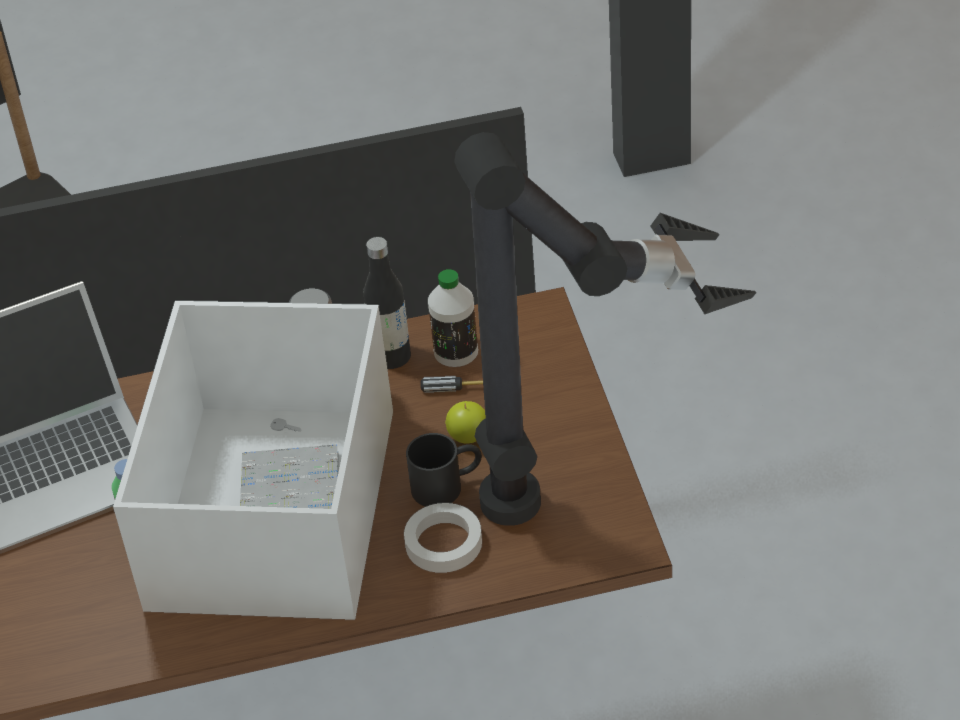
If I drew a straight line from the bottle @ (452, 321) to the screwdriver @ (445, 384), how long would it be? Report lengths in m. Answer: about 0.10 metres
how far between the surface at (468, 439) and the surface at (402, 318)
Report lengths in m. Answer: about 0.23 metres
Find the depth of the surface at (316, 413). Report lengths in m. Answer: about 3.16 metres
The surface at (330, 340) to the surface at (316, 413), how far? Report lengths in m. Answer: about 0.16 metres
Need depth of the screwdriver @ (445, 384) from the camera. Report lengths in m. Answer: about 3.17 metres
